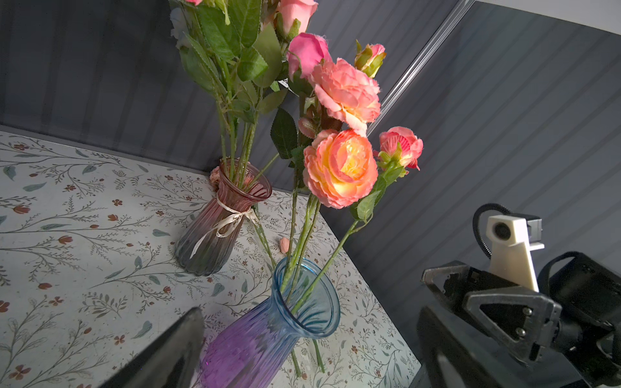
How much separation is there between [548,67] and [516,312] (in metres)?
0.749

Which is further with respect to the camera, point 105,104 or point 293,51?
point 105,104

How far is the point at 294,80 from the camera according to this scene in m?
0.237

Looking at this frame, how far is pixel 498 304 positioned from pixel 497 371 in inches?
10.01

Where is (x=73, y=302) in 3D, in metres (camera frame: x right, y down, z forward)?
(-0.327, 0.139, 0.299)

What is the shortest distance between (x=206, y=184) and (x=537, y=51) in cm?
103.9

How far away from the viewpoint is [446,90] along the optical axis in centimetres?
78.2

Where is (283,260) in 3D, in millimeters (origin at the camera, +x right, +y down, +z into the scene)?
(-35, 79, 280)

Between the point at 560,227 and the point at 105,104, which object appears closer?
the point at 105,104

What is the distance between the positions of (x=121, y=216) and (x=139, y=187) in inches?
3.67

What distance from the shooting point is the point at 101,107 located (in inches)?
18.97

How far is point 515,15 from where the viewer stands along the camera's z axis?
68.0 cm

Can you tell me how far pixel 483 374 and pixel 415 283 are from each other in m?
0.813

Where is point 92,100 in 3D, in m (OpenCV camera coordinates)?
(-0.470, -0.190, 0.466)

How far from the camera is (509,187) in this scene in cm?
63.6

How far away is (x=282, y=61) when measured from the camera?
0.303m

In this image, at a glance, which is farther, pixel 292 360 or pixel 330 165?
pixel 292 360

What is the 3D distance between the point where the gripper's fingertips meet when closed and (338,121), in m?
0.170

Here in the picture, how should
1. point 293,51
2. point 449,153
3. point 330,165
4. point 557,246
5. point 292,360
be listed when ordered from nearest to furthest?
1. point 330,165
2. point 293,51
3. point 292,360
4. point 557,246
5. point 449,153

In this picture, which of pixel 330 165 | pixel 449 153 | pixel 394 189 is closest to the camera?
pixel 330 165

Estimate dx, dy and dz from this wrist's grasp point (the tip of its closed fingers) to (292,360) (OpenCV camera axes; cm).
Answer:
(-3.6, 25.7, 33.7)

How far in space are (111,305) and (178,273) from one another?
4.05 inches

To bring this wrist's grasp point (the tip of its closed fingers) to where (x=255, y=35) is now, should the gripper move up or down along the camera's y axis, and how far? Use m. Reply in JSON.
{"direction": "up", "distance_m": 0.201}

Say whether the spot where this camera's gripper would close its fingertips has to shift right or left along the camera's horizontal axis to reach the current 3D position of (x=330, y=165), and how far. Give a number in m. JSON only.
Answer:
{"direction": "right", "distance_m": 0.019}

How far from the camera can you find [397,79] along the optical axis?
0.873 metres

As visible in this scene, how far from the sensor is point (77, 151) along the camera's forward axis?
46.1 cm

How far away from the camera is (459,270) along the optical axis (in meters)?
0.298
